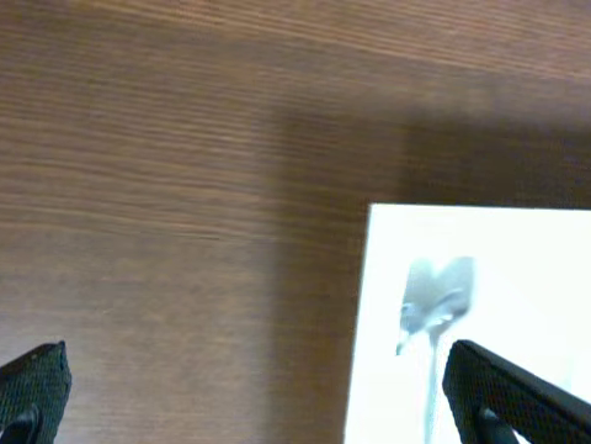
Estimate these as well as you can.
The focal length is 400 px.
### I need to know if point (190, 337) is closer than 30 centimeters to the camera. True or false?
True.

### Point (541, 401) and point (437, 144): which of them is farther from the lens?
Point (437, 144).

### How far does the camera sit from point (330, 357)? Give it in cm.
23.5 centimeters.

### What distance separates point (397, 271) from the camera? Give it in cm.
17.3 centimeters.

